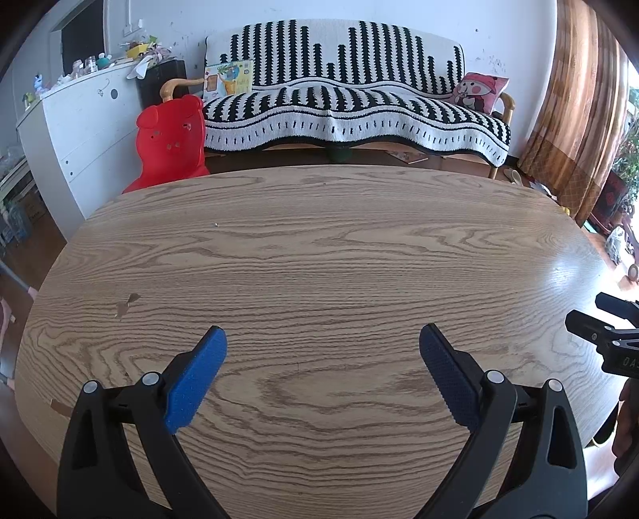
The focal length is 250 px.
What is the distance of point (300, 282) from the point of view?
0.251m

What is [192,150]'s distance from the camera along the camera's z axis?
778mm

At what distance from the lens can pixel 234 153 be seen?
2.976 ft

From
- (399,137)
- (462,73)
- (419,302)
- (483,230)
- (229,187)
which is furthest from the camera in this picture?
(462,73)

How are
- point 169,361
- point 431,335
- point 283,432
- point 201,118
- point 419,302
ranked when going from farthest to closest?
point 201,118, point 419,302, point 169,361, point 283,432, point 431,335

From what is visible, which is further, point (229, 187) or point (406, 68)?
point (406, 68)

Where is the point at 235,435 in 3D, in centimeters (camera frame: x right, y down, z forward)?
(-6.7, 13.8, 14.6)

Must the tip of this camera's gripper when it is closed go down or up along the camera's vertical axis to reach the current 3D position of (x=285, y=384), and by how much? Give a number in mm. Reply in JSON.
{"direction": "down", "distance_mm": 67}

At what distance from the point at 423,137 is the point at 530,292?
831 mm

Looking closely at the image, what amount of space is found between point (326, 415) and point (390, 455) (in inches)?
2.43

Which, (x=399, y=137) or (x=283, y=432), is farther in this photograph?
(x=399, y=137)

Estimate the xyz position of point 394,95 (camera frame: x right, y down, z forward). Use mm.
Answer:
(328, -728, 881)

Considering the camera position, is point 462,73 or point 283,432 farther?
point 462,73

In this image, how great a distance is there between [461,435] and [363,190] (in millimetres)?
347

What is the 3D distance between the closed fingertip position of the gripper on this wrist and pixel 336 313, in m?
0.098

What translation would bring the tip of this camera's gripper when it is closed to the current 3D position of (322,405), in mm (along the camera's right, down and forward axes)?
(1, 80, 37)

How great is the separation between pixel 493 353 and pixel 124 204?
0.638m

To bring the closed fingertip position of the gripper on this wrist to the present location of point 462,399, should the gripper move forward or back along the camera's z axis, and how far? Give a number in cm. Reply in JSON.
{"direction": "back", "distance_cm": 6.7}

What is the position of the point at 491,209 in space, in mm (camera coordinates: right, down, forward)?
(303, -88, 354)

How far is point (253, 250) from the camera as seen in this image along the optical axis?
0.925 ft

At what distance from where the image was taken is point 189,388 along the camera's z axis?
6.9 centimetres

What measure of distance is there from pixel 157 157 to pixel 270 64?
2.712ft

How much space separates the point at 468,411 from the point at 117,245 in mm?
445

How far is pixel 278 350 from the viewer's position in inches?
7.86

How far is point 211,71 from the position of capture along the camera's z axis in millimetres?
997

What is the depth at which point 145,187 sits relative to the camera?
0.727 m

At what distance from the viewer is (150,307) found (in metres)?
0.222
